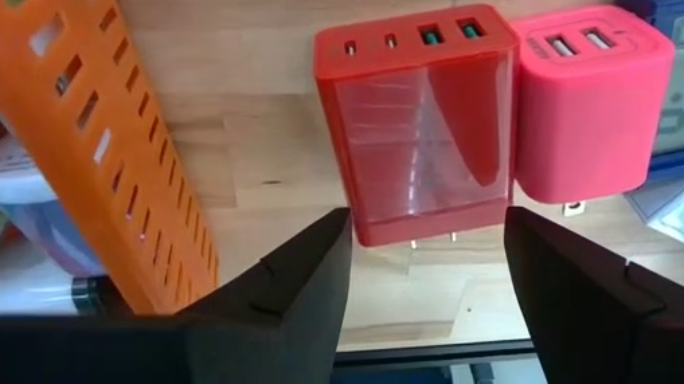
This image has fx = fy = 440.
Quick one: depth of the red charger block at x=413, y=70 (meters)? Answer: 0.091
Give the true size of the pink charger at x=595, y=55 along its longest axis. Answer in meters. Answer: 0.047
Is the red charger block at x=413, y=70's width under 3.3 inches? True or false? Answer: True.
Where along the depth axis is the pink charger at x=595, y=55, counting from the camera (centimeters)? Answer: 9.4
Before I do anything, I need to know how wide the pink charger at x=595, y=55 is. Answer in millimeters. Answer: 31
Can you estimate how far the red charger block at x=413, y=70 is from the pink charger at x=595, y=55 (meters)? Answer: 0.040
